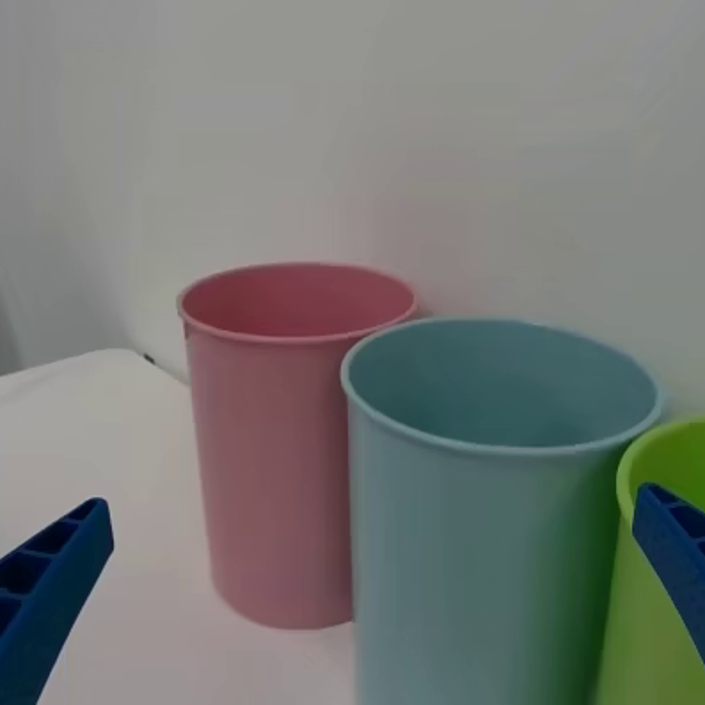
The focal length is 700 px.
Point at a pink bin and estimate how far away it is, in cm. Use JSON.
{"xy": [269, 402], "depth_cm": 42.2}
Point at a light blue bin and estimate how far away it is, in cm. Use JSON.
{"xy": [483, 496], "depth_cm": 30.3}
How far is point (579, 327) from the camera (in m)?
0.428
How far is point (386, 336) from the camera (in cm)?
41.4
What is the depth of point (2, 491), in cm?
64.6
